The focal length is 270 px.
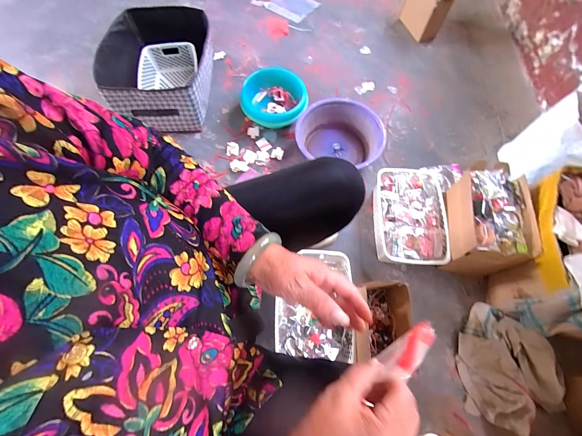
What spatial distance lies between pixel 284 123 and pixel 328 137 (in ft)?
0.597

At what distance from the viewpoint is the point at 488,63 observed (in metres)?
1.178

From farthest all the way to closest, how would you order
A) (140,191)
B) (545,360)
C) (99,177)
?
(545,360) → (140,191) → (99,177)

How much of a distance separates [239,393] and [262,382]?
0.041m

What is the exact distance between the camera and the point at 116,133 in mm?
273

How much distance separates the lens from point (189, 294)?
0.242 m

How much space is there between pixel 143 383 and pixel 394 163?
39.85 inches

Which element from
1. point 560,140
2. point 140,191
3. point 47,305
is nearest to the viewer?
point 47,305

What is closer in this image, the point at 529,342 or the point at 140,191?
the point at 140,191

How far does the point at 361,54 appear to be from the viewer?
1.185 metres

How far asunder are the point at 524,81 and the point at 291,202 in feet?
4.142

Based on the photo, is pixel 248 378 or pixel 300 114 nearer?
pixel 248 378

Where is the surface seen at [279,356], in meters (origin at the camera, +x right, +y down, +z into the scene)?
(-0.019, 0.231, 0.453)

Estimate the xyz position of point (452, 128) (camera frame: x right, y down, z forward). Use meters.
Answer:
(0.616, -0.341, 1.030)

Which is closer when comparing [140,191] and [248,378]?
[140,191]

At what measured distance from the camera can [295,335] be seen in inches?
27.30

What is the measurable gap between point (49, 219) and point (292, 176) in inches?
11.98

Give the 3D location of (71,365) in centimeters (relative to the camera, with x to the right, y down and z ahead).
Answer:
(-12.6, 8.5, 15.5)

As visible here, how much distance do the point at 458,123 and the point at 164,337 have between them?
1.204m

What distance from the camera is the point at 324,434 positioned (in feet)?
0.702

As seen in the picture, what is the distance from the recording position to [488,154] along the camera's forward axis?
104.0cm

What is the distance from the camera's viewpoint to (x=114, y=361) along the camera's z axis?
17.5 centimetres

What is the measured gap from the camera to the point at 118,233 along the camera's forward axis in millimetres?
208
